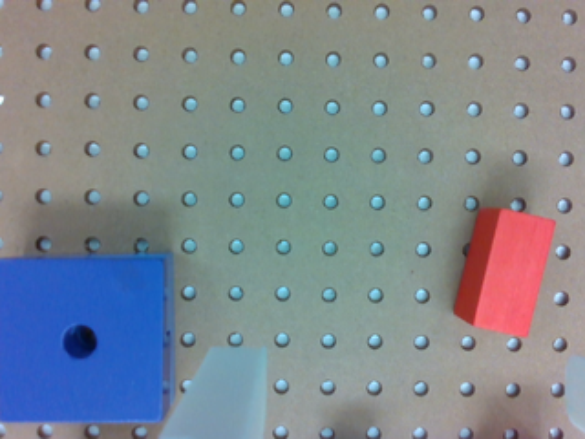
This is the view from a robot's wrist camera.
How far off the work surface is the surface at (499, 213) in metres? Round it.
0.03
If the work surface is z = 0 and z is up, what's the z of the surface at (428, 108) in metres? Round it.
0.00
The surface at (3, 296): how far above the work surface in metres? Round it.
0.03
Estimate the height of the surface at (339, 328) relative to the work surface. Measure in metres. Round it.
0.00
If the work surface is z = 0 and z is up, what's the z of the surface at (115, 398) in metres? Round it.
0.03
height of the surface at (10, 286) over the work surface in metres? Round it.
0.03
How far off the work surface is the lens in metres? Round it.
0.30
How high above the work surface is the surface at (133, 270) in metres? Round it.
0.03
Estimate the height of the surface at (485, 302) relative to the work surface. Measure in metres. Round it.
0.03
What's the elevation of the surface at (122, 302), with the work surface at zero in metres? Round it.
0.03
